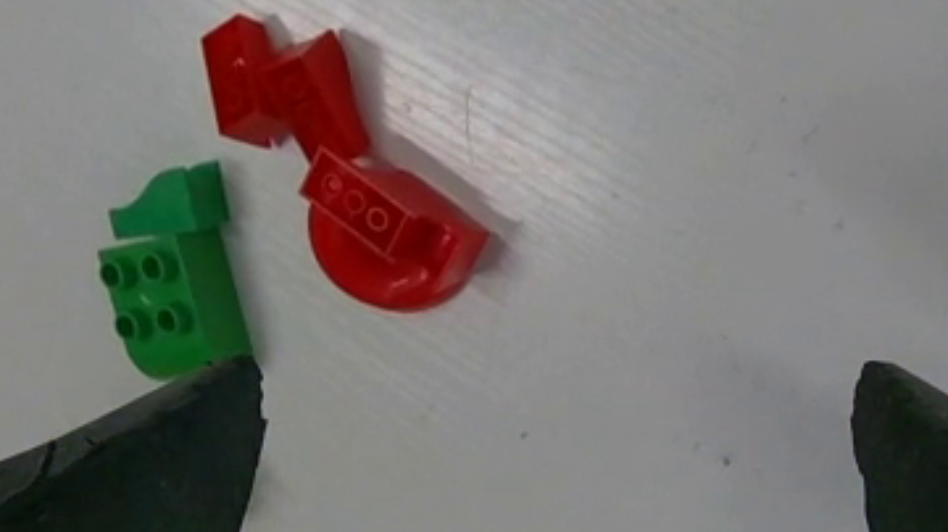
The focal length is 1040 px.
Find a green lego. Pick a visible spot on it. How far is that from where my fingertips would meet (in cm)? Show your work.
Where the fingertips would meet: at (552, 383), depth ≈ 14.9 cm
Green lego: at (180, 319), depth ≈ 30.3 cm
Ahead = object depth − fingertip depth = 30.3 − 14.9 = 15.4 cm
Right of the fingertips ≈ -11.5 cm
Down from the fingertips ≈ 0.1 cm
Straight-line distance = √(ahead² + right² + down²) = √(15.4² + (-11.5)² + 0.1²) = 19.2 cm
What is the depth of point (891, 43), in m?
0.240
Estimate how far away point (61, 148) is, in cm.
33.1
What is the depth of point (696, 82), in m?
0.257
